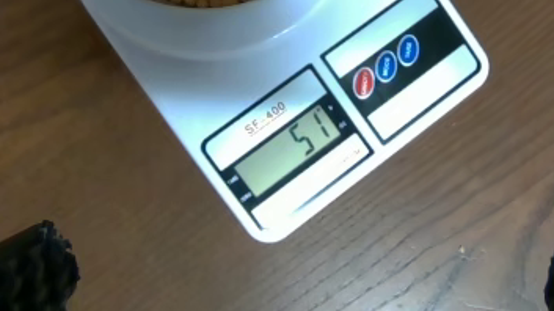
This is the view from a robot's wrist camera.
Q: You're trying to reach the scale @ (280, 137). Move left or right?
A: left
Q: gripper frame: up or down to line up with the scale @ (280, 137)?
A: down
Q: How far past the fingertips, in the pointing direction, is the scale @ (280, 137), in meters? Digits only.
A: 0.141
